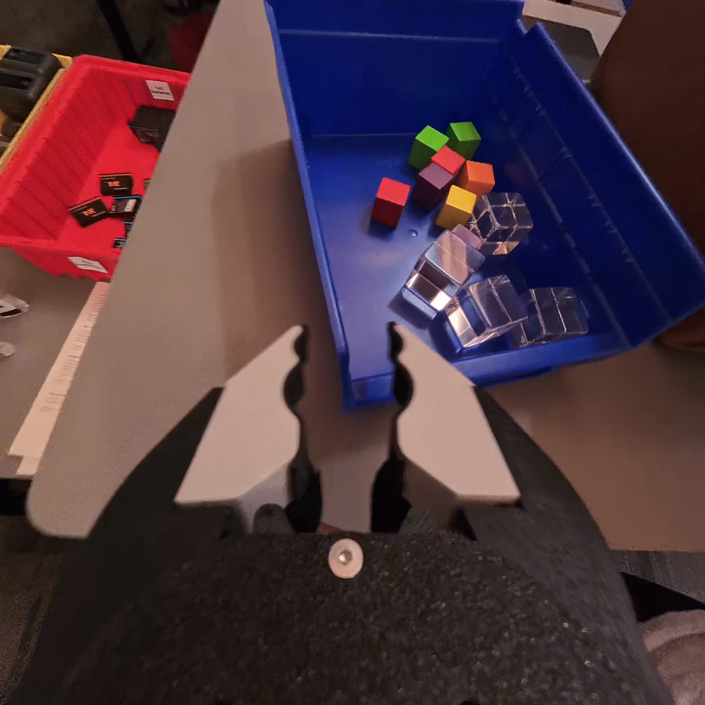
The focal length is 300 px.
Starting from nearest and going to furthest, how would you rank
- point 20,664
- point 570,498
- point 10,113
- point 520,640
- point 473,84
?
point 520,640, point 570,498, point 473,84, point 10,113, point 20,664

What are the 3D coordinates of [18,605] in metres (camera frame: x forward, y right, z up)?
(0.906, -1.023, -0.775)

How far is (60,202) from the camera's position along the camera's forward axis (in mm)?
512

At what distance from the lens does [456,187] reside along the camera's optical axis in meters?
0.262

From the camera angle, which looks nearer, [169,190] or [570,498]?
[570,498]

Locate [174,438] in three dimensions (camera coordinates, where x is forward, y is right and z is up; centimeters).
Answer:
(7.5, -4.5, -2.2)

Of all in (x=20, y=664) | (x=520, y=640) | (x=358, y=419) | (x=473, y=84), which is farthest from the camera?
(x=20, y=664)

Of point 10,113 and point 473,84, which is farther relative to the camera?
point 10,113

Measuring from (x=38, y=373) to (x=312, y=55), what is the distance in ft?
1.818

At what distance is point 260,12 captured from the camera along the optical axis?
36.0 cm

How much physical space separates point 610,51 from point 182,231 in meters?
0.529

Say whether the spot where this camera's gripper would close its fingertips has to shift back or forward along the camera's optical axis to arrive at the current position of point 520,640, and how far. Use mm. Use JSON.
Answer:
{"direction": "back", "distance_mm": 111}

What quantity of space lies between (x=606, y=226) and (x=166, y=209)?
335 millimetres

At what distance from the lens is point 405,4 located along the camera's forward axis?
0.223 meters

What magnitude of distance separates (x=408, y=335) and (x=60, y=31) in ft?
10.218

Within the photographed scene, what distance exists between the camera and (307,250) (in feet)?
0.829

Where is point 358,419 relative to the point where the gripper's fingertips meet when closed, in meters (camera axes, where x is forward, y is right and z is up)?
(0.059, 0.004, -0.062)

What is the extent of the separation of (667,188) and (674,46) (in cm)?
13.7

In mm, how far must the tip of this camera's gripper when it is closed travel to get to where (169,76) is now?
735

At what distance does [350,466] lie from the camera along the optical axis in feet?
0.655

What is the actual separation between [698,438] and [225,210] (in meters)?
0.437

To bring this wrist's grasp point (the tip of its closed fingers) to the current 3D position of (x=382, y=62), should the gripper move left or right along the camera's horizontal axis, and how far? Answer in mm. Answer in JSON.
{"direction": "right", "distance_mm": 26}

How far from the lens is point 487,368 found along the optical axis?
0.173 metres

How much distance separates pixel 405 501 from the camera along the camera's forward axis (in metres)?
0.196

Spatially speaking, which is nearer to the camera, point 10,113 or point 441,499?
point 441,499

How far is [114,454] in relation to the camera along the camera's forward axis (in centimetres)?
18.4

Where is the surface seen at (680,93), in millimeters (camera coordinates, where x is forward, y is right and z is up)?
(261, 289, 228)
